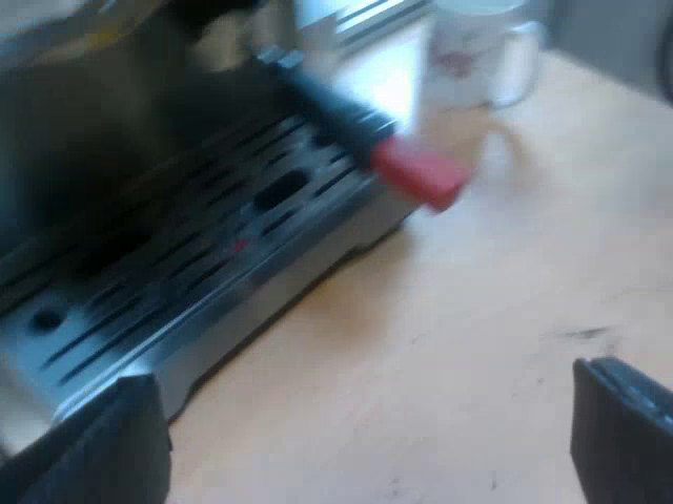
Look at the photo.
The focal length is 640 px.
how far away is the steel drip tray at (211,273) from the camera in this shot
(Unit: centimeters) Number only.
39.2

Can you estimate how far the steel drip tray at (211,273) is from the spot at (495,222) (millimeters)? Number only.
241

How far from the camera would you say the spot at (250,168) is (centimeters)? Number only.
45.8

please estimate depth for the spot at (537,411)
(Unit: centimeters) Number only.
40.1

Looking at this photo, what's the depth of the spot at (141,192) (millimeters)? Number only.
432

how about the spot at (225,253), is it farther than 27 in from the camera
no

